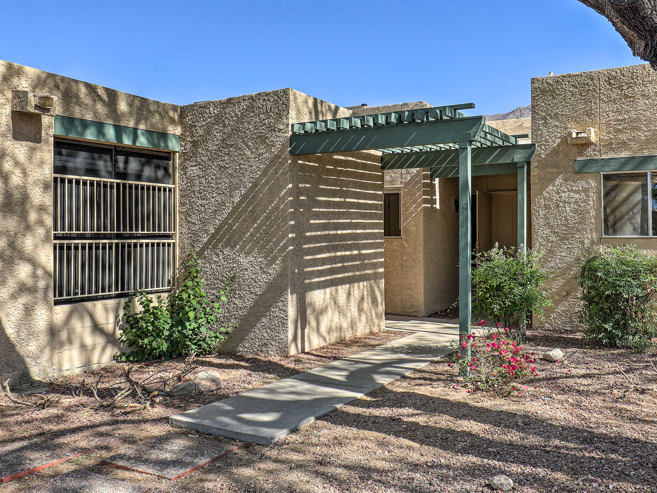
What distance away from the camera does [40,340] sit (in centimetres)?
626

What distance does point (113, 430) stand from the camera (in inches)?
189

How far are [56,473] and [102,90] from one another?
4.67 metres

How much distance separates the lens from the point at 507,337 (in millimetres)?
7778

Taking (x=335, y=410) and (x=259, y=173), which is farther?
(x=259, y=173)

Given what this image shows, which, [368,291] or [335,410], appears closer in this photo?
[335,410]

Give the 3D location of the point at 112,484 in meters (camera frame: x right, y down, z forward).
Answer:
(-1.42, 1.55, 3.73)

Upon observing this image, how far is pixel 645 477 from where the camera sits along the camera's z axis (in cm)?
386

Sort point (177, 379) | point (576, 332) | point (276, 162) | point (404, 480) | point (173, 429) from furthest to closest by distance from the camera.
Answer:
1. point (576, 332)
2. point (276, 162)
3. point (177, 379)
4. point (173, 429)
5. point (404, 480)

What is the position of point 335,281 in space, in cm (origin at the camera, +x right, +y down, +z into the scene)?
(9, 52, 867)

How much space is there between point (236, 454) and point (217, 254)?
3947mm

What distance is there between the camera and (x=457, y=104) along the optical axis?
6.44 meters

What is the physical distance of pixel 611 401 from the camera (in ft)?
18.7

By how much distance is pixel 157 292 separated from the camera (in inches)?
310

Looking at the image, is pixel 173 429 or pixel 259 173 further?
pixel 259 173

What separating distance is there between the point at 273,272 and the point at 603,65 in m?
6.41

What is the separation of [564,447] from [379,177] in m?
6.23

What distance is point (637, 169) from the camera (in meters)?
8.72

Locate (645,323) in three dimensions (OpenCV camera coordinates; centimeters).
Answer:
(437, 105, 804)

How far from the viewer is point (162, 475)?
3.89 meters

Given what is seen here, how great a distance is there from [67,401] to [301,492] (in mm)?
3116

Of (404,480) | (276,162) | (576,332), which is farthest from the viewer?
(576,332)

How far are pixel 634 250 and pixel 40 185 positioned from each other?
7951 millimetres
